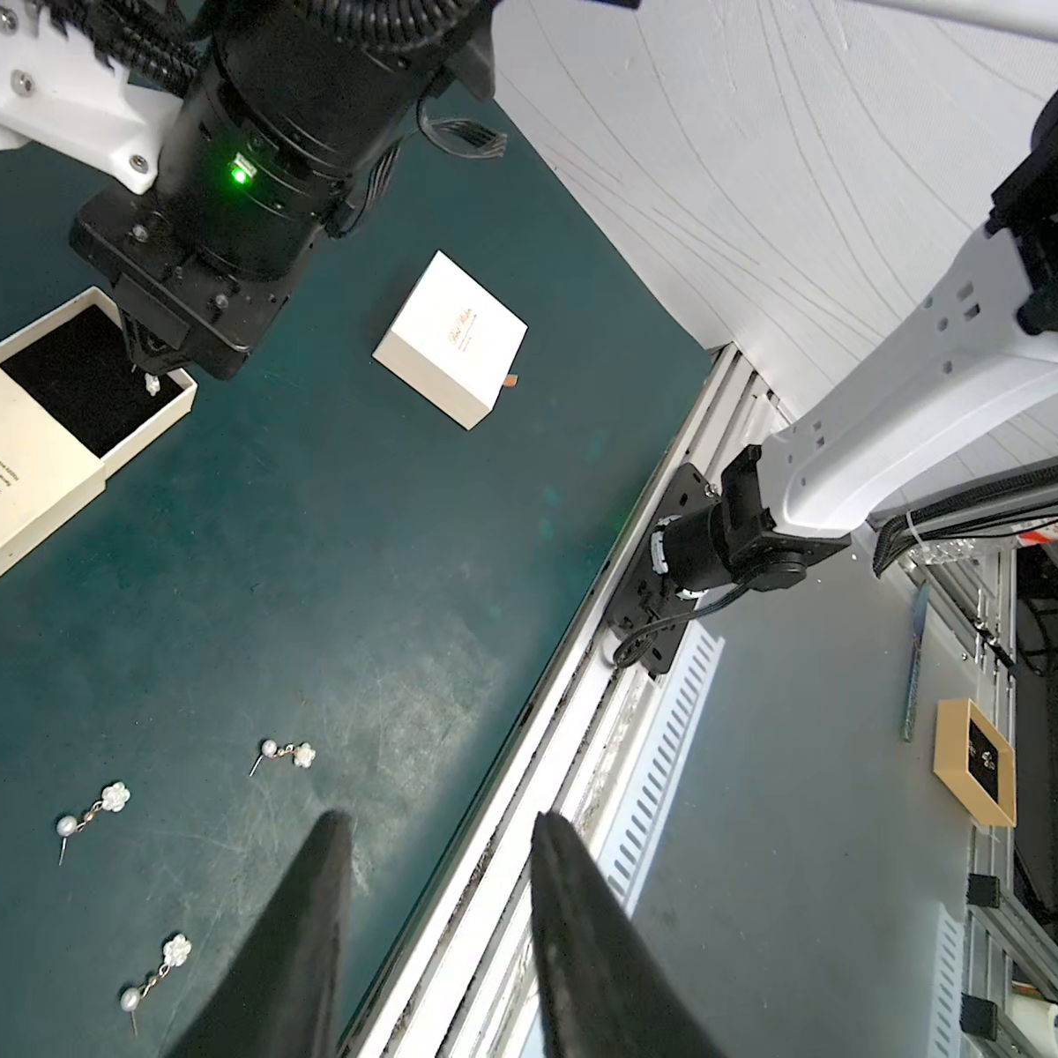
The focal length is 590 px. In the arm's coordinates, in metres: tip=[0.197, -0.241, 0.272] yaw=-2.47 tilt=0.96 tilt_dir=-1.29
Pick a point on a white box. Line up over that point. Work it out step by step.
White box: pixel (450, 343)
Where the gripper would land: (208, 798)
Error right in the image ≈ 0.121 m
Error up in the image ≈ 0.281 m
Image right, in the arm's axes = (cos(yaw), sin(yaw)) = (cos(-2.47), sin(-2.47)) = (-0.783, -0.622)
Image up, in the arm's axes = (-sin(yaw), cos(yaw)) = (0.622, -0.783)
Move = error right × image right + error up × image up = 0.121 × (-0.783, -0.622) + 0.281 × (0.622, -0.783) = (0.080, -0.295) m
New position = tip + move = (0.197, -0.241) + (0.080, -0.295) = (0.277, -0.536) m
Length of the move = √(0.080² + (-0.295)²) = 0.306 m
Lined up to begin with (within 0.02 m)? 0.306 ≥ 0.02, so no
